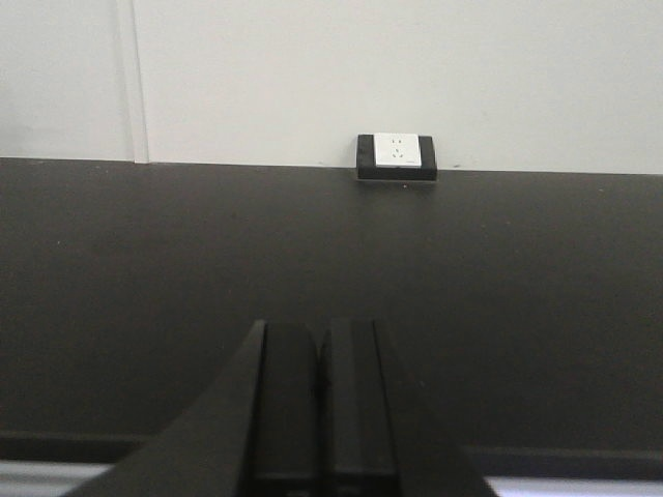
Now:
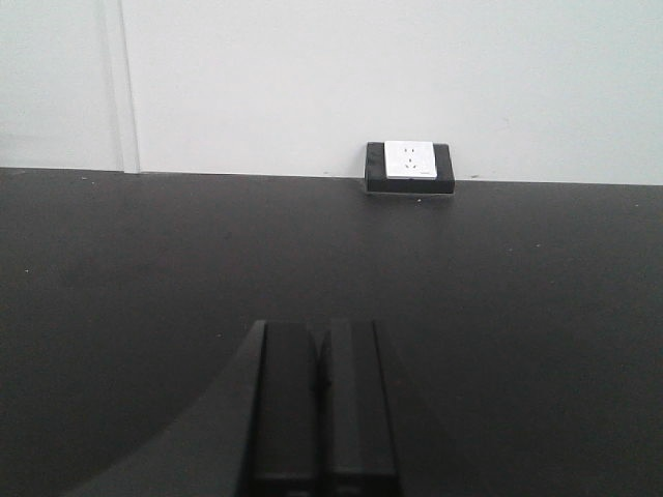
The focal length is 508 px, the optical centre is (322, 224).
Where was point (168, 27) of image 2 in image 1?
[175, 29]
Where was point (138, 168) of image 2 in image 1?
[147, 158]
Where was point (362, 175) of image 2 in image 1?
[353, 165]
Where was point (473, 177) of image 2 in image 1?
[455, 166]
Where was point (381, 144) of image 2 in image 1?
[371, 136]
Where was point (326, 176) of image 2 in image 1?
[321, 166]
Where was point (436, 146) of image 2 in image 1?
[421, 138]
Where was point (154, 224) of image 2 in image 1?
[167, 206]
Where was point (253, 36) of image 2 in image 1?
[253, 37]
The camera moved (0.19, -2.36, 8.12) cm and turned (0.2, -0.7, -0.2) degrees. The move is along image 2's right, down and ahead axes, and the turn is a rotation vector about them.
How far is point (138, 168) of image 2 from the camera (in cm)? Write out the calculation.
Same point in image 1: (147, 158)
Lens distortion: small
With the camera's turn undone = (147, 158) rotated by (-0.2, 0.7, 0.2) degrees = (154, 159)
Disparity in x = 154 - 138 = 16 px
Pixels from centre = 154 - 322 = -168 px
Depth = (focal length * move right - pixels from centre * move ahead) / disparity = (508 * 0.19 - (-168) * 8.12) / 16 = (96.52 - (-1364.16)) / 16 = 1460.68 / 16 = 91.3 cm
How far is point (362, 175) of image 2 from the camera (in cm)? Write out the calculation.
Same point in image 1: (353, 165)
Lens distortion: small
With the camera's turn undone = (353, 165) rotated by (-0.2, 0.7, 0.2) degrees = (359, 167)
Disparity in y = 167 - 175 = -8 px, too small to triangulate
Depth ≈ 92.1 cm
